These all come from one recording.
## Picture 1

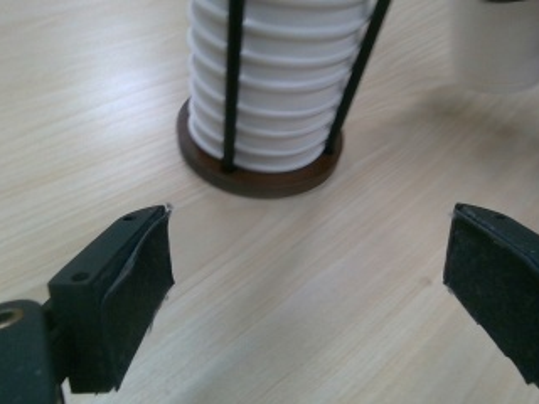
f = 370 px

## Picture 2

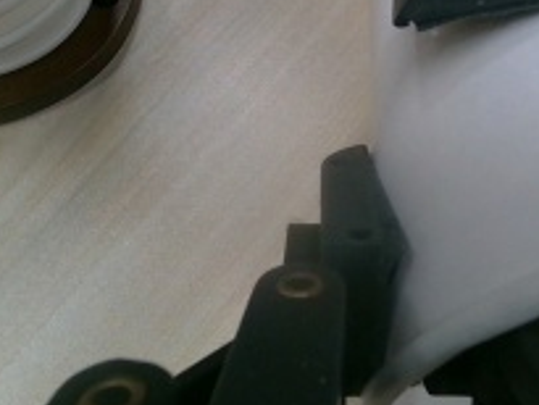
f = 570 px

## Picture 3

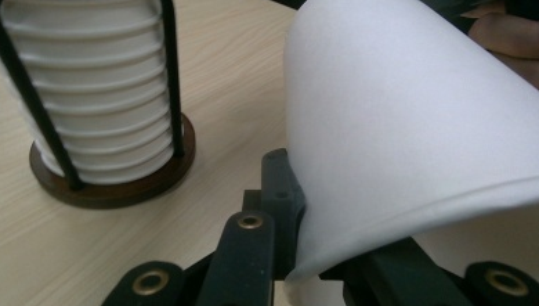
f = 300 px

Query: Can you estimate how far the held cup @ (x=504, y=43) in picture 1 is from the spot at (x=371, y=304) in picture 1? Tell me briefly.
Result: Looks like 7.3 inches.
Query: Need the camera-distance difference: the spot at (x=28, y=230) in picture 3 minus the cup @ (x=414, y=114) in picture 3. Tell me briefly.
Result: Approximately 3.7 inches.
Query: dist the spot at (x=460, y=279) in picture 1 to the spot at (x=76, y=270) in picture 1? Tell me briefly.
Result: Around 3.4 inches.
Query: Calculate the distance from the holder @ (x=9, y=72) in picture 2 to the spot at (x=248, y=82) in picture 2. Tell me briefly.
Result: Roughly 2.8 inches in a straight line.
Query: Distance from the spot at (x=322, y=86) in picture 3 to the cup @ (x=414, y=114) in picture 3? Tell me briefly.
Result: I'd say 1.3 inches.
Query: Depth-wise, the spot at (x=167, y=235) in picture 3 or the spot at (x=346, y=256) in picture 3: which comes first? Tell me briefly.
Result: The spot at (x=346, y=256) in picture 3 is the nearer one.
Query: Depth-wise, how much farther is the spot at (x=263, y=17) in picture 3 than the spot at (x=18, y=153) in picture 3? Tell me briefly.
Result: 10.0 inches.
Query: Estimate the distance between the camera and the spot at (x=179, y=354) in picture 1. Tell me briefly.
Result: It's 5.9 inches away.
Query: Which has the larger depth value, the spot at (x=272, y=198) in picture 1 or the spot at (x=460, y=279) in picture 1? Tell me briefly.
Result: The spot at (x=272, y=198) in picture 1.
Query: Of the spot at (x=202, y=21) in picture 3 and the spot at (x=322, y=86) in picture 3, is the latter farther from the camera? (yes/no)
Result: no
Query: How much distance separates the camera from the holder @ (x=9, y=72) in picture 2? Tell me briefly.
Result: 6.7 inches.
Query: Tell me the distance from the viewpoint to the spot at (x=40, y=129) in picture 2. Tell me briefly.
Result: Approximately 7.0 inches.
